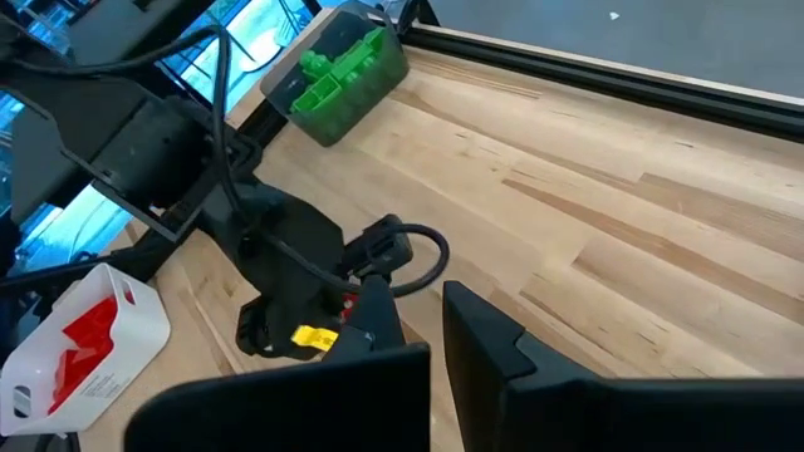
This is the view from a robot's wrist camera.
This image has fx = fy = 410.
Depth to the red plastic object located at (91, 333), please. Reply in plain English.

The red plastic object located at (91, 333) sits 557 mm from the camera.

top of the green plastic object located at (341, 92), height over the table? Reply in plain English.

The top of the green plastic object located at (341, 92) is 78 mm above the table.

